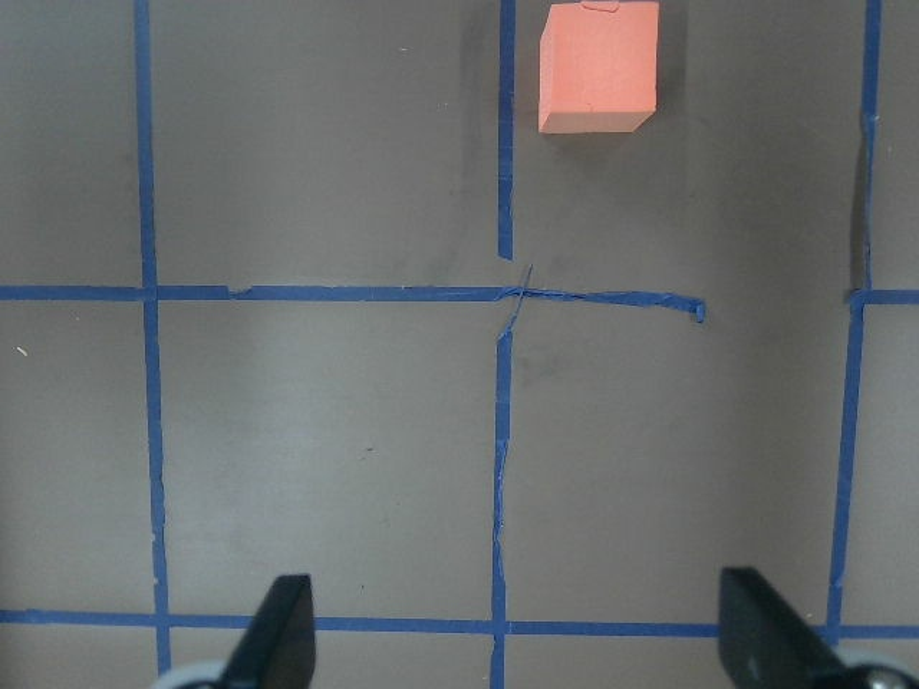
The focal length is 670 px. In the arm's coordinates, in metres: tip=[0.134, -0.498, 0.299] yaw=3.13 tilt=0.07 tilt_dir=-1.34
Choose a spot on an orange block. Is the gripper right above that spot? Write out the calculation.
Orange block: pixel (598, 46)
Going straight down, the gripper lands at: (491, 413)
Offset right in the picture: about 0.063 m
Offset up in the picture: about 0.217 m
Picture right, in the arm's axes = (cos(yaw), sin(yaw)) = (cos(3.13), sin(3.13)) = (-1.000, 0.012)
Picture up, in the arm's axes = (-sin(yaw), cos(yaw)) = (-0.012, -1.000)
Move = offset right * picture right + offset up * picture up = 0.063 * (-1.000, 0.012) + 0.217 * (-0.012, -1.000) = (-0.066, -0.216) m
Goal = tip + move = (0.134, -0.498) + (-0.066, -0.216) = (0.068, -0.714) m
Length of the move = sqrt((-0.066)^2 + (-0.216)^2) = 0.226 m
Lined up (within 0.02 m)? 0.226 >= 0.02, so no
